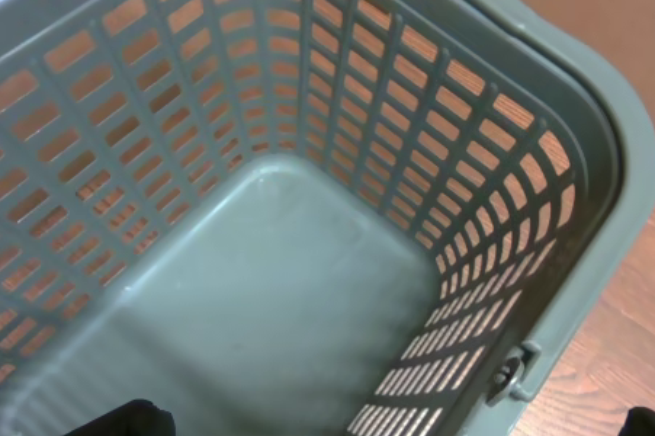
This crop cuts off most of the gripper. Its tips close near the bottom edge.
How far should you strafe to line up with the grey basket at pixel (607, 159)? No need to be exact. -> Right 103 mm.
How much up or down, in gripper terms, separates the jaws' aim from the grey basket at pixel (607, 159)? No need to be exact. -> Up 18 mm.
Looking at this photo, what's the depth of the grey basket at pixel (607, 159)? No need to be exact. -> 223 mm.
